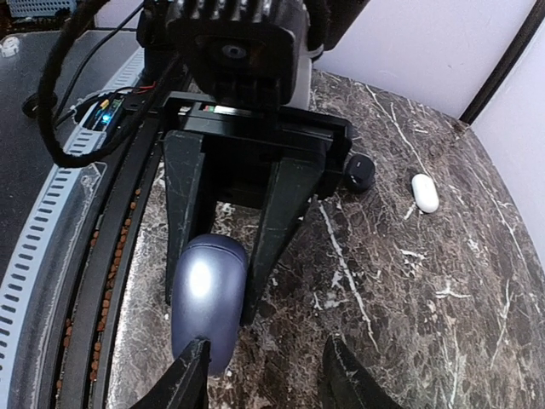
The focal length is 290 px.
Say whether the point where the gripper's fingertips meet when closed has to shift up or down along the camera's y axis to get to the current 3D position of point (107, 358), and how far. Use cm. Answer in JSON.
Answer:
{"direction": "down", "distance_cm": 7.3}

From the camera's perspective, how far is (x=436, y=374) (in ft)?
0.791

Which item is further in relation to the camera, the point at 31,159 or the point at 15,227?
the point at 31,159

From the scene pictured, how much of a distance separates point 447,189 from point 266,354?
404mm

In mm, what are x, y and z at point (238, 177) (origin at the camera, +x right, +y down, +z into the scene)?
(-14, -15, 159)

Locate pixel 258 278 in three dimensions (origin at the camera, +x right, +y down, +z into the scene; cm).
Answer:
(-0.2, 3.0, 11.7)

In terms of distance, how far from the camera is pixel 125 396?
0.178 metres

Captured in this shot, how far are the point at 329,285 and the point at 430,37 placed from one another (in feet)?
2.040

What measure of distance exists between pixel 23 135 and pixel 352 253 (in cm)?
44.4

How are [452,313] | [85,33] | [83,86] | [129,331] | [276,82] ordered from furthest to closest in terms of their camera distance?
[85,33] → [83,86] → [452,313] → [129,331] → [276,82]

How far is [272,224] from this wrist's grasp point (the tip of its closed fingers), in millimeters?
52

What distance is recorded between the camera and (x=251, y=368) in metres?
0.218

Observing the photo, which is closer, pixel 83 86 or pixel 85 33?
pixel 83 86

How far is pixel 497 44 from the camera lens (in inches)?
19.92

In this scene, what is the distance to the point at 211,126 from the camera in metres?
0.130

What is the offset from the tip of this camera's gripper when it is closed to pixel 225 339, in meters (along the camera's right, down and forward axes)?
(-0.014, -0.004, 0.003)

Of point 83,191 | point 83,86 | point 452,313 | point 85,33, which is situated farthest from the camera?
point 85,33

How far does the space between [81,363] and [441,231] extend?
45.6 cm

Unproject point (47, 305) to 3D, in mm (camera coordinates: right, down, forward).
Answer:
(-190, 88, 196)

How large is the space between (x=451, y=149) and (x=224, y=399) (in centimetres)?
60.3

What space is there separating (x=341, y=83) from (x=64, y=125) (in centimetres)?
51.1

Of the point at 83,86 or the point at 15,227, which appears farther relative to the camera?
the point at 83,86

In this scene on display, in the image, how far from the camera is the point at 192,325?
93 mm

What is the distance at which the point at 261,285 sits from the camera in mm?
117

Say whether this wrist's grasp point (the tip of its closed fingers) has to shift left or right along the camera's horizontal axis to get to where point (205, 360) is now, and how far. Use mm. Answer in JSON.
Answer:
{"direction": "left", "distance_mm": 21}

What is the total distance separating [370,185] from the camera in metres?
0.363

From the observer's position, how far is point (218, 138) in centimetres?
13.0
